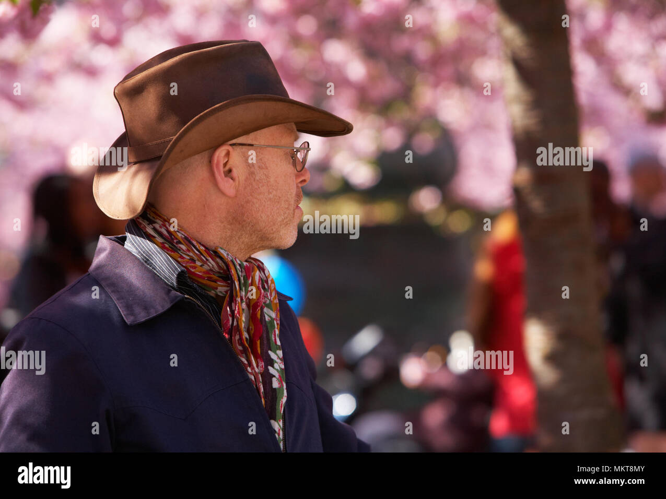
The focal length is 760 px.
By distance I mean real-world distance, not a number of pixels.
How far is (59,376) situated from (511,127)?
7.48 feet

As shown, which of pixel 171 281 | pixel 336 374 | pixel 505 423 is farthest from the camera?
pixel 336 374

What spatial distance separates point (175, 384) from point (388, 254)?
1132 centimetres

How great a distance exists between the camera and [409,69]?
802 centimetres

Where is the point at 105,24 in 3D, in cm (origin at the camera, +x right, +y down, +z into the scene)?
(-184, -182, 616)

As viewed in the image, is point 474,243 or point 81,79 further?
point 474,243

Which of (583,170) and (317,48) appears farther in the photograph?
(317,48)

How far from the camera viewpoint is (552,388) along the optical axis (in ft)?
10.2

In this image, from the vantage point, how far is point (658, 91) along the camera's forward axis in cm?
723

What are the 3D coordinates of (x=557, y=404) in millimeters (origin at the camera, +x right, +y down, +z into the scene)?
(911, 631, 3100)

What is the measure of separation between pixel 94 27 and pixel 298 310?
2.79 metres

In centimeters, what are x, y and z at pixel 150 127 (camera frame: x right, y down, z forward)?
(-48, -32, 200)

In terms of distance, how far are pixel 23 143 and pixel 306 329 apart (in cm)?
665

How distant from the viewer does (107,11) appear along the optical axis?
6.21 metres

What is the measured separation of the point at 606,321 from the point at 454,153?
886 cm

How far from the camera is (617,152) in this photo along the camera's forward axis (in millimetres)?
10251

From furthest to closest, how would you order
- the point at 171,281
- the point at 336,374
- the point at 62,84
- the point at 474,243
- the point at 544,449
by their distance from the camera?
the point at 474,243, the point at 62,84, the point at 336,374, the point at 544,449, the point at 171,281

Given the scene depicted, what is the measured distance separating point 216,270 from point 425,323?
1039 cm

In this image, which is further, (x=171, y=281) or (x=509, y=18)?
(x=509, y=18)

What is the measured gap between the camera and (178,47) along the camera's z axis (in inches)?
80.7

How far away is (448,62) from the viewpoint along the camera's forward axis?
7745 millimetres

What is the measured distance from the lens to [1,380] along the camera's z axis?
1.82 metres

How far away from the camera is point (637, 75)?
24.5 feet
